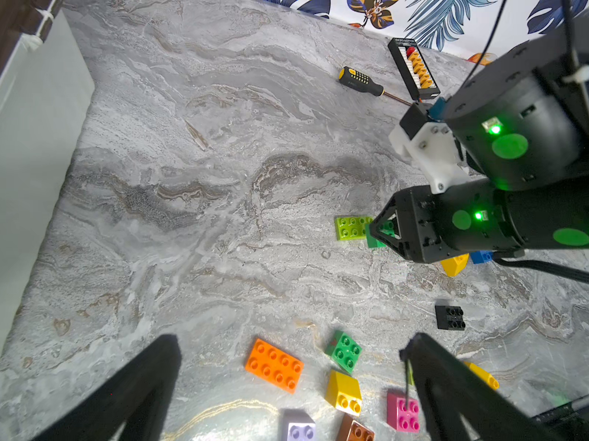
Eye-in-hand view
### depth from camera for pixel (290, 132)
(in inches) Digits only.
15.5

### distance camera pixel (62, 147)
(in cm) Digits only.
26.5

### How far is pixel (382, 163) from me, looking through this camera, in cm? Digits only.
43.6

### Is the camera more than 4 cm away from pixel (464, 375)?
Yes.

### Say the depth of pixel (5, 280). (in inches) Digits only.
8.5

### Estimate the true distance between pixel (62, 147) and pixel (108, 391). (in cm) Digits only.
30.5

